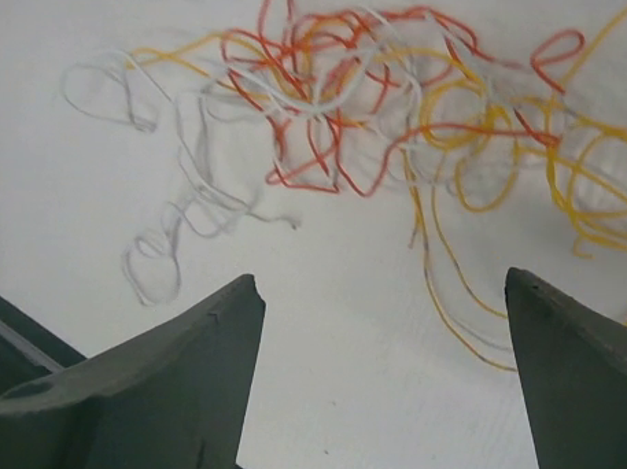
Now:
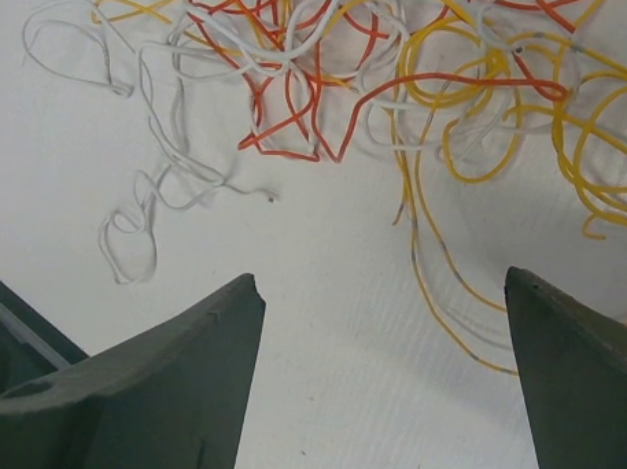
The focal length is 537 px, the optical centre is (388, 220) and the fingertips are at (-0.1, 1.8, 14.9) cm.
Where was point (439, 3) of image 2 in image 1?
[446, 60]
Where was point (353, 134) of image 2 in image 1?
[370, 170]
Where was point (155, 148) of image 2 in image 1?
[181, 181]
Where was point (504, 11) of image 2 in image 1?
[501, 70]
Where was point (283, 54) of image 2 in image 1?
[312, 106]
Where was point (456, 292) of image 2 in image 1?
[466, 304]
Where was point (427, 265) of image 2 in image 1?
[438, 282]
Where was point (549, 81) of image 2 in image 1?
[541, 128]
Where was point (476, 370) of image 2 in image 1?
[484, 370]
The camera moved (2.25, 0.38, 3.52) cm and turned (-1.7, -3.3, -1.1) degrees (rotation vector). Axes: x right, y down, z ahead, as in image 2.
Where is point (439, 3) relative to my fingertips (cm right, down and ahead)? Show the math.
Match in image 1: (446, 60)
Lens distortion: small
Corrected for the turn = (446, 60) rotated by (1.7, 3.3, 1.1) degrees = (482, 43)
Disparity in x = 482 - 439 = 43 px
Pixels from centre = 482 - 388 = 94 px
Depth = (focal length * move right - pixels from centre * move ahead) / disparity = (537 * 2.25 - 94 * 3.52) / 43 = (1208.25 - 330.88) / 43 = 877.37 / 43 = 20.4 cm
Right of the camera = (x - centre x) * depth / focal length = (439 - 388) * 20.4 / 537 = 1.9 cm
Down from the camera = (y - centre y) * depth / focal length = (3 - 220) * 20.4 / 537 = -8.2 cm
From the fingertips = (right, down, depth) - fingertips = (1.9, -8.2, 20.4) - (-0.1, 1.8, 14.9) = (2.0, -10.0, 5.5) cm
If I closed now, would that point be between the fingertips? no
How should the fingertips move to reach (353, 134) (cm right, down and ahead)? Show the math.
Match in image 1: (370, 170)
Lens distortion: small
Corrected for the turn = (370, 170) rotated by (1.7, 3.3, 1.1) degrees = (402, 154)
Disparity in x = 402 - 353 = 49 px
Pixels from centre = 402 - 388 = 14 px
Depth = (focal length * move right - pixels from centre * move ahead) / disparity = (537 * 2.25 - 14 * 3.52) / 49 = (1208.25 - 49.28) / 49 = 1158.97 / 49 = 23.7 cm
Right of the camera = (x - centre x) * depth / focal length = (353 - 388) * 23.7 / 537 = -1.5 cm
Down from the camera = (y - centre y) * depth / focal length = (134 - 220) * 23.7 / 537 = -3.8 cm
From the fingertips = (right, down, depth) - fingertips = (-1.5, -3.8, 23.7) - (-0.1, 1.8, 14.9) = (-1.4, -5.6, 8.8) cm
If I closed now, would that point be between the fingertips? no
